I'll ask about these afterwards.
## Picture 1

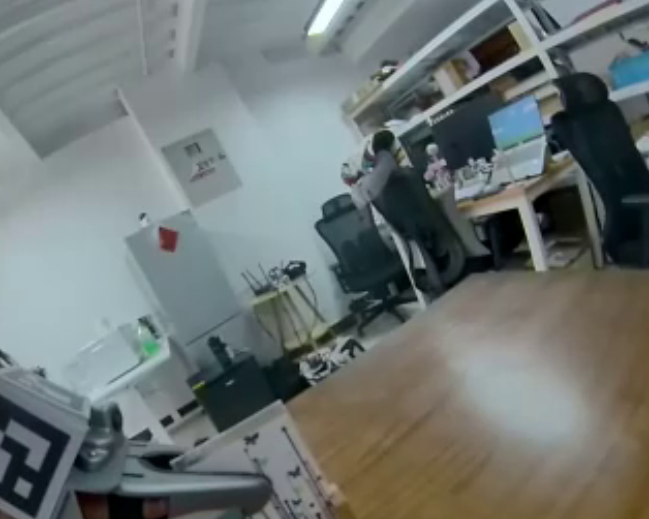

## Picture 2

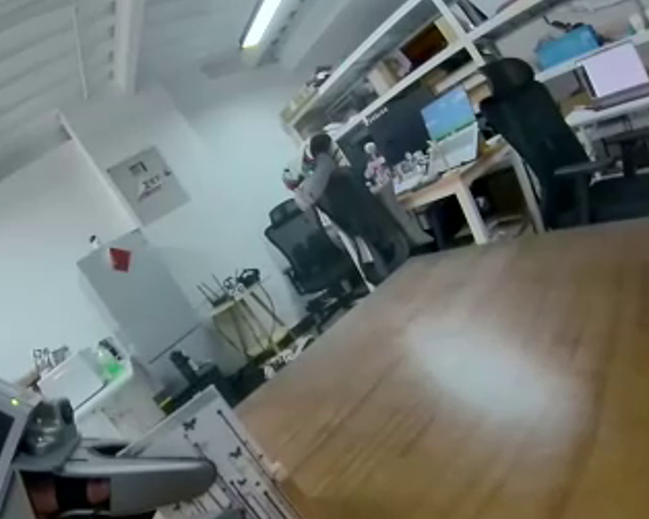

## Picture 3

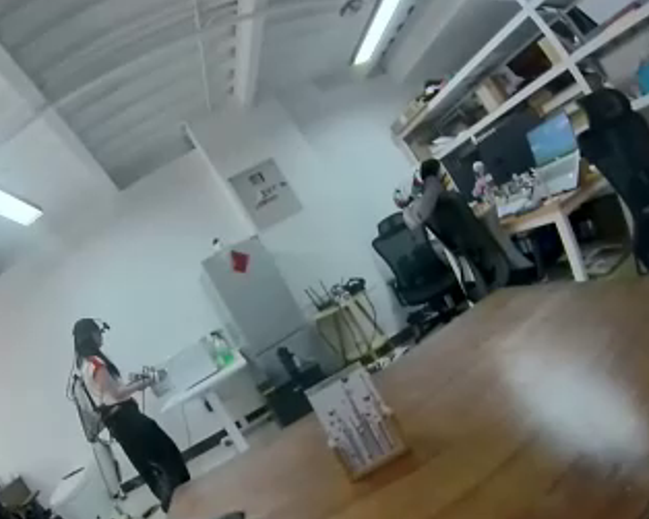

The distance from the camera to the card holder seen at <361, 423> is forty centimetres.
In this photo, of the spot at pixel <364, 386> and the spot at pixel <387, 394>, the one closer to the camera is the spot at pixel <364, 386>.
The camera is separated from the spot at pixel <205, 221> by two hundred eighty-six centimetres.
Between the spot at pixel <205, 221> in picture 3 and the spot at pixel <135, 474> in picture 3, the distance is two hundred sixty-six centimetres.
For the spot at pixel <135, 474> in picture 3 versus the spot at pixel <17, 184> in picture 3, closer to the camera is the spot at pixel <17, 184> in picture 3.
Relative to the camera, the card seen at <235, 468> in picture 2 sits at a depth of eighteen centimetres.
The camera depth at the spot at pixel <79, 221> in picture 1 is two hundred twelve centimetres.
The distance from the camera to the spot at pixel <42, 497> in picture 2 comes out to ten centimetres.
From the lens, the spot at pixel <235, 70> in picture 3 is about two hundred seventy-one centimetres away.
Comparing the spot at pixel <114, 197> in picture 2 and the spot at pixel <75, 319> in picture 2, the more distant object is the spot at pixel <114, 197> in picture 2.
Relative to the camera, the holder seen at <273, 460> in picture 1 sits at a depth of eighteen centimetres.
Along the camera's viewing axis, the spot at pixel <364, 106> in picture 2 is three hundred fifty-five centimetres out.
